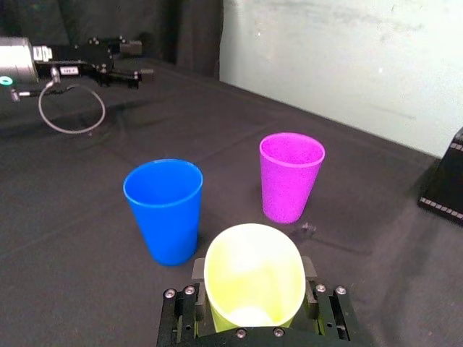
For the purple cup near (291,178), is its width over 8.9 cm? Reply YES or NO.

NO.

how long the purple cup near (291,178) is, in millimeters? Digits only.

97

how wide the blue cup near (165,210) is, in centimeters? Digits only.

5.7

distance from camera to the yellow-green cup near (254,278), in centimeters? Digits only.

18.3

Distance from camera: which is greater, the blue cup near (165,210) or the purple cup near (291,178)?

purple cup

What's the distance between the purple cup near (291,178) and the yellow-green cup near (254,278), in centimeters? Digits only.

11.2

